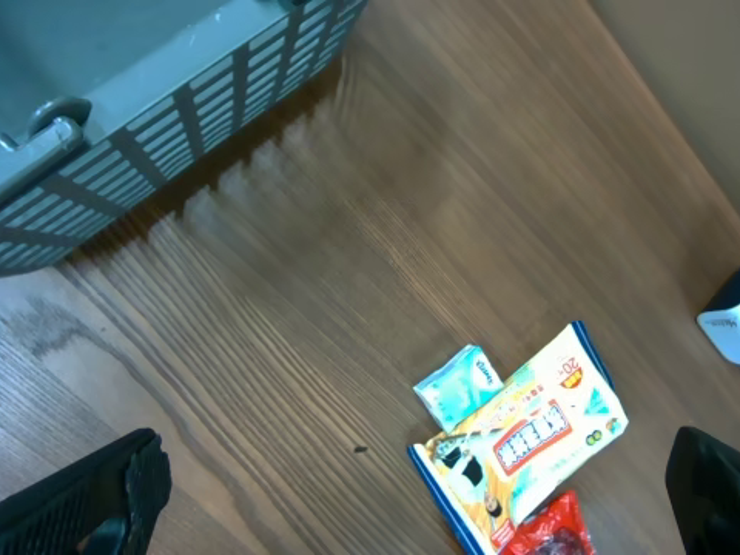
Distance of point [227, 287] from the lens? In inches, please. 18.2 in
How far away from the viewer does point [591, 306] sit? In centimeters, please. 53.6 cm
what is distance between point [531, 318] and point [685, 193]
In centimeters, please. 25.9 cm
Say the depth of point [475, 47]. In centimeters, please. 52.2 cm
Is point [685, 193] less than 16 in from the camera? no
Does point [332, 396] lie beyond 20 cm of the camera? yes
